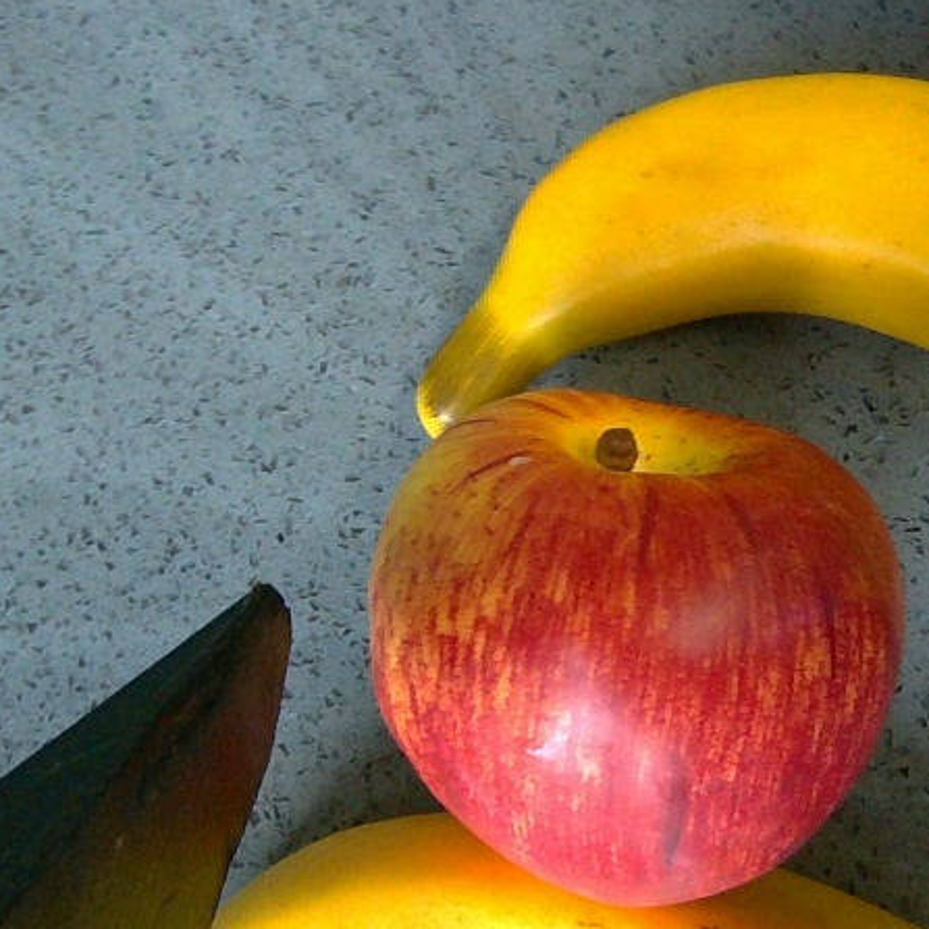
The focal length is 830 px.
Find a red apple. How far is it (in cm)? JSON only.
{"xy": [639, 601], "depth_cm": 9.1}
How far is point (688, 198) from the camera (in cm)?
14.2
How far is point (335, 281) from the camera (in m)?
0.194
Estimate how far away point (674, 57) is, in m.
0.189
